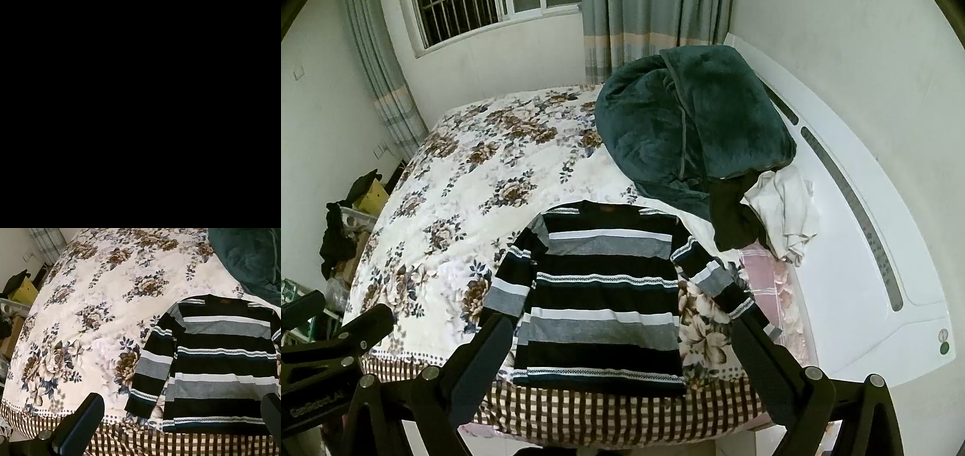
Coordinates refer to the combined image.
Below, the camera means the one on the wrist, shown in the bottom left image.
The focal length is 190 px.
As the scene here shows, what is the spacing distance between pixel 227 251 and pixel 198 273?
0.207m

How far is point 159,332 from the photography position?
79.2 cm

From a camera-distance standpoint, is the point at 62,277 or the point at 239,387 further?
the point at 62,277

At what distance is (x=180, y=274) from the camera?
94.7cm

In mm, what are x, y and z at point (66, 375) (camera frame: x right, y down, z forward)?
(-337, 146, 813)

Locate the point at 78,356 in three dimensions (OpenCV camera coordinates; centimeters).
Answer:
(-28.3, 6.5, 84.4)

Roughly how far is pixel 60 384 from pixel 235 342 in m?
0.771

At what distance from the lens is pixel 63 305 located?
1.041 metres

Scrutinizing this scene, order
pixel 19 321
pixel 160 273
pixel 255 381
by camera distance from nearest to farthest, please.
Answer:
pixel 255 381, pixel 160 273, pixel 19 321

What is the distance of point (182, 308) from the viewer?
837 millimetres

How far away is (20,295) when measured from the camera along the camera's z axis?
159.8 cm

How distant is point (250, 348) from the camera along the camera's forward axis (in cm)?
66.7

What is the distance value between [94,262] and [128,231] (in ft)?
1.226

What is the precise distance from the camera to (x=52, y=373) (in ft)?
2.739

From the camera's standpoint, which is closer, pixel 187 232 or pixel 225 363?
pixel 225 363

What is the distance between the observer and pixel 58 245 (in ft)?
6.165

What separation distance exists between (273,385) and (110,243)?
4.267 ft

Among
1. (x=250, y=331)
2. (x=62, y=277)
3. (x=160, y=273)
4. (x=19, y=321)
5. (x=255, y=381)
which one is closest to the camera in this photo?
(x=255, y=381)

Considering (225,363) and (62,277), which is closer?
(225,363)

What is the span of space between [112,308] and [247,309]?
0.646 metres

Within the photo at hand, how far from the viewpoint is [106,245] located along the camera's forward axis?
1.235m

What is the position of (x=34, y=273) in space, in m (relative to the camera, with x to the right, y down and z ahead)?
(-1.377, -0.821, 2.048)

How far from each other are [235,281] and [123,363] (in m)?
0.680
